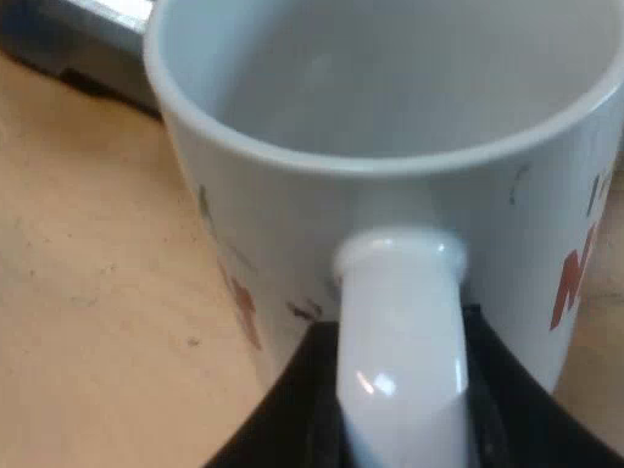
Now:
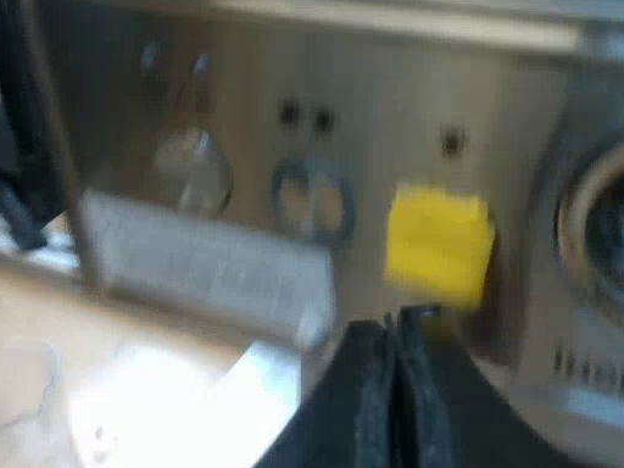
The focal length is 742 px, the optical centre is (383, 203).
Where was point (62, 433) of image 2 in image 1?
out of view
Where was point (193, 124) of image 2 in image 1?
out of view
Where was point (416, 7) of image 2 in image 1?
out of view
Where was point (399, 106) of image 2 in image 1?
out of view
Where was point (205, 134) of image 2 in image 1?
out of view
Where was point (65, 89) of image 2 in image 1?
out of view
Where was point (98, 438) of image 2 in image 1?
out of view
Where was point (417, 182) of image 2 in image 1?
out of view
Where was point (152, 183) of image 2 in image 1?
out of view
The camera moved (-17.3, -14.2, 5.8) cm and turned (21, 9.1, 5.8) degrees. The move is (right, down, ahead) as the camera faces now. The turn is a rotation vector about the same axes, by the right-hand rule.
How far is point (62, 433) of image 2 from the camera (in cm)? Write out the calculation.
Same point in image 1: out of view, so can't triangulate
Depth by eye ≈ 45.7 cm
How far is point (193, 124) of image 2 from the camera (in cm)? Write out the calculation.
Same point in image 1: out of view, so can't triangulate
Depth by eye ≈ 15.7 cm
